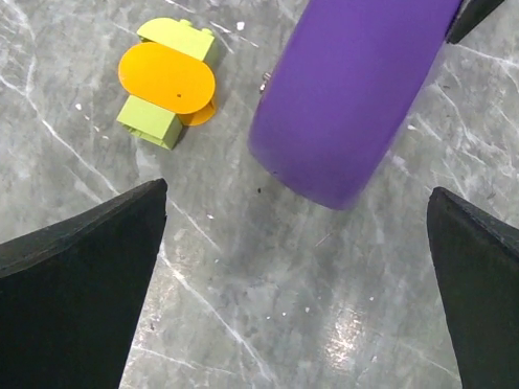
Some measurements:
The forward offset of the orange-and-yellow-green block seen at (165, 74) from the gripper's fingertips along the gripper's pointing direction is 5.4 in.
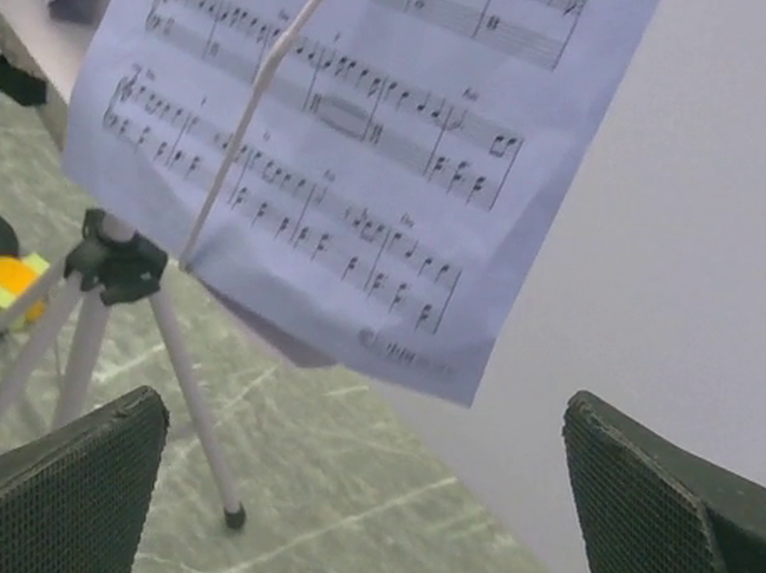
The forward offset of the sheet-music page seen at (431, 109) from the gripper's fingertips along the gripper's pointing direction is 4.0 in.
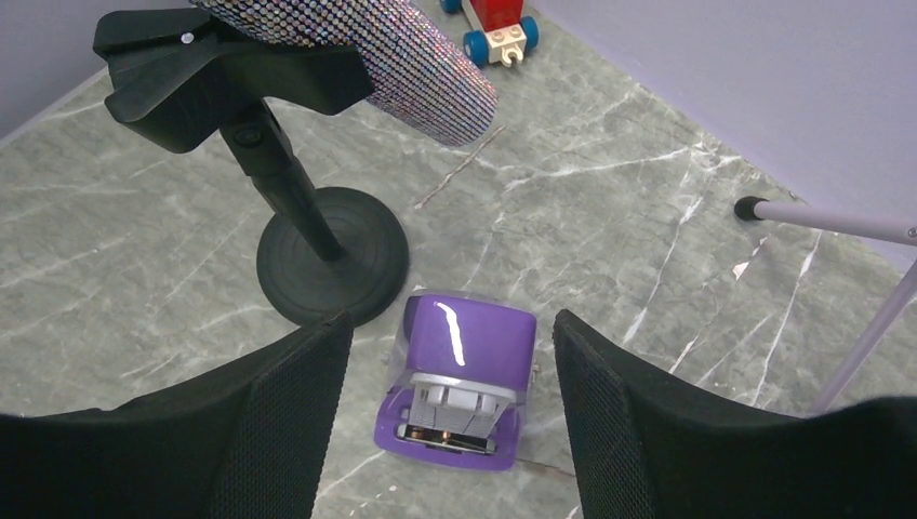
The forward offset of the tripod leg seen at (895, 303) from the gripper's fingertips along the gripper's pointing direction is 2.4 in.
